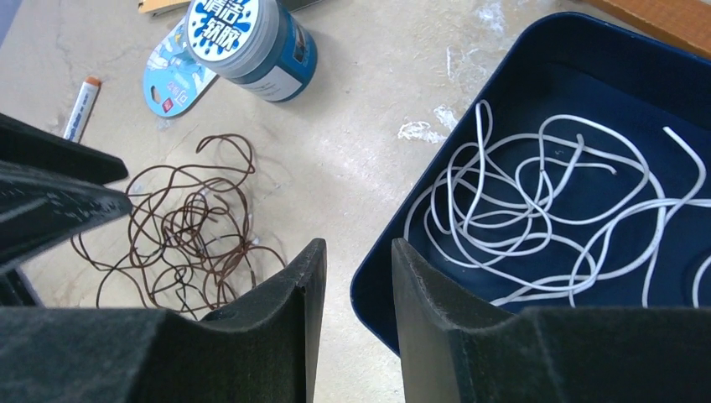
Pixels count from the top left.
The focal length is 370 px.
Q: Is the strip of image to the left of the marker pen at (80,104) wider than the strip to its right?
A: No.
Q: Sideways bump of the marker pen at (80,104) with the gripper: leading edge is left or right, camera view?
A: Left.
